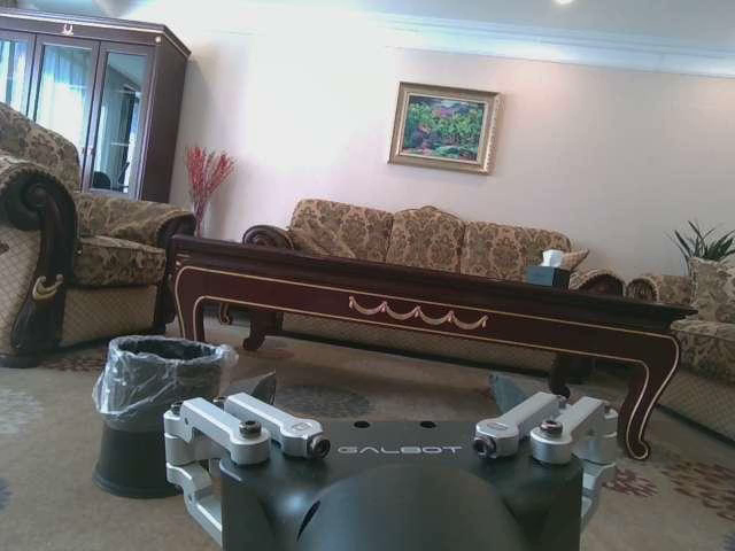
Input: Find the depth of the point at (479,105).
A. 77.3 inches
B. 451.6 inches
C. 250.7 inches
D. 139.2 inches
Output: D.
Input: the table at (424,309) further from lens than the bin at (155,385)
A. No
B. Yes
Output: B.
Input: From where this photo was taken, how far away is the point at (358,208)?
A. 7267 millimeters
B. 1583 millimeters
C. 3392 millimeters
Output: C.
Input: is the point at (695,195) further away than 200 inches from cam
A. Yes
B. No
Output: B.
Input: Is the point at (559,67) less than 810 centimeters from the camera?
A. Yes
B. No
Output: A.
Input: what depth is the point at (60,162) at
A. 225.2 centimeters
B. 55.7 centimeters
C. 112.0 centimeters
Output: A.
